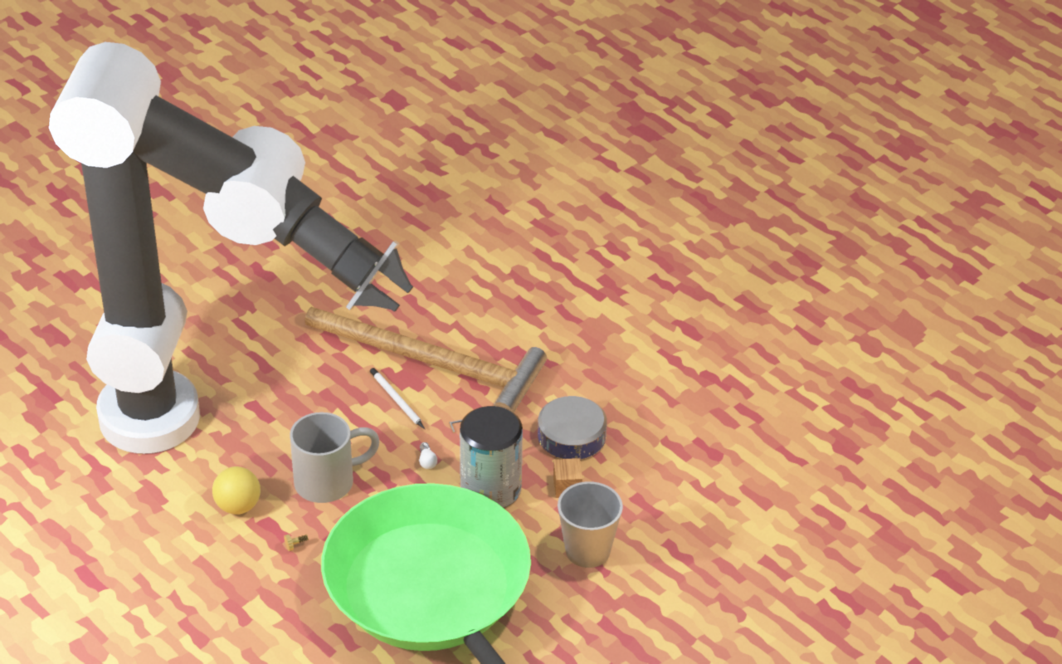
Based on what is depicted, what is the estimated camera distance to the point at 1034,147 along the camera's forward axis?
321.2 centimetres

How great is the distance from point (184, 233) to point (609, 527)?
82.1 cm

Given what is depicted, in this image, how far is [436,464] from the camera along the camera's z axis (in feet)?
8.94

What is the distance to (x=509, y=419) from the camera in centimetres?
264.1

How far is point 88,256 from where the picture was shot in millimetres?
3009

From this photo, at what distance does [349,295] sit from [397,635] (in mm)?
585

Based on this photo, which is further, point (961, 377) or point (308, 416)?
point (961, 377)

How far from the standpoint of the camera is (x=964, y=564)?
2631 millimetres

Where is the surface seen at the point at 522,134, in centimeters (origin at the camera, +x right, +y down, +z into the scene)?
(-1.3, -28.3, 321.6)

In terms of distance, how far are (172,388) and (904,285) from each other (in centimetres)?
98.1

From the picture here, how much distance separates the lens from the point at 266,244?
303.3cm

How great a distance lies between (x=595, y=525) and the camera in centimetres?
264.4

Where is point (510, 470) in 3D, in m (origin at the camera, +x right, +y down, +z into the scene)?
(-0.024, 0.163, 2.644)

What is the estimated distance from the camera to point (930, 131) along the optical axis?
3236 mm

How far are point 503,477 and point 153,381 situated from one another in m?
0.43

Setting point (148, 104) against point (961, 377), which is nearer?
point (148, 104)

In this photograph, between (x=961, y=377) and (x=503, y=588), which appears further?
(x=961, y=377)
